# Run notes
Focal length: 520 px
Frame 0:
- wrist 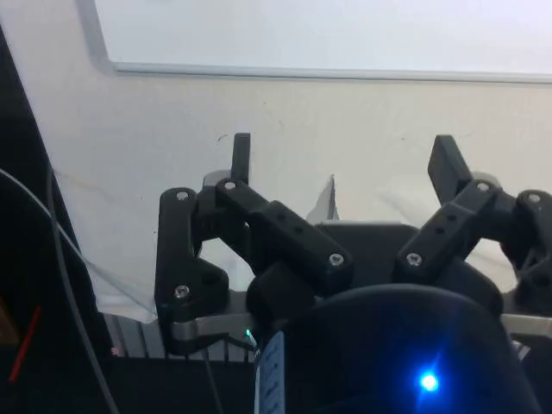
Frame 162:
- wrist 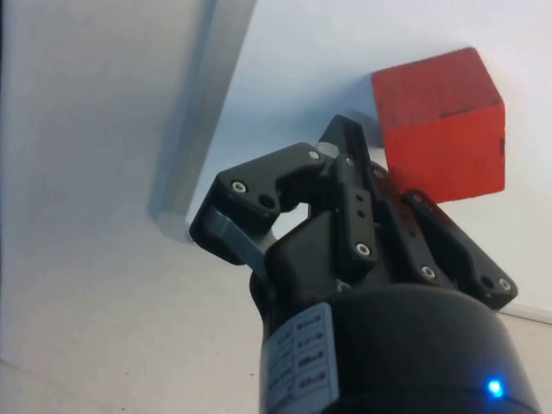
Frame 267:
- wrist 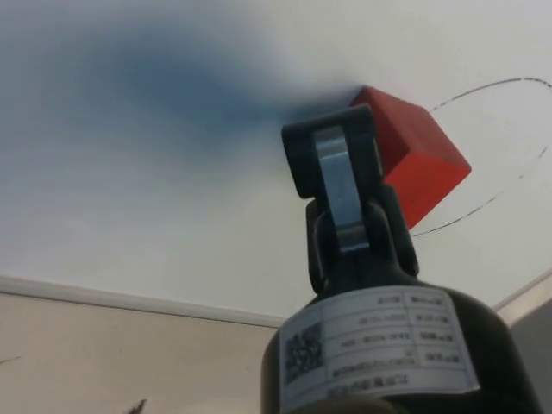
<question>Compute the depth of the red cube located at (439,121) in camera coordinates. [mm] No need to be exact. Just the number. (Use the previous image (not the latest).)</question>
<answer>218</answer>
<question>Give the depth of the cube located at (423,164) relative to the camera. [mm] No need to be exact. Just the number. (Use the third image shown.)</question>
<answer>254</answer>
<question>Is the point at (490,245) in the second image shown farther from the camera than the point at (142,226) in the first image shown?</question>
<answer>No.</answer>
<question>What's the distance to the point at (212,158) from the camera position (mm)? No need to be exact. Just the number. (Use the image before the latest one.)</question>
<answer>306</answer>
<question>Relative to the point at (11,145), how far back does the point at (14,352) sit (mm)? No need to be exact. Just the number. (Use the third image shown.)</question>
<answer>131</answer>
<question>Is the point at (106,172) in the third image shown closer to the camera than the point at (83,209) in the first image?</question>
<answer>Yes.</answer>
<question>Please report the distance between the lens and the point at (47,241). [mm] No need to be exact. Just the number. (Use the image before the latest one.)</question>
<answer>362</answer>
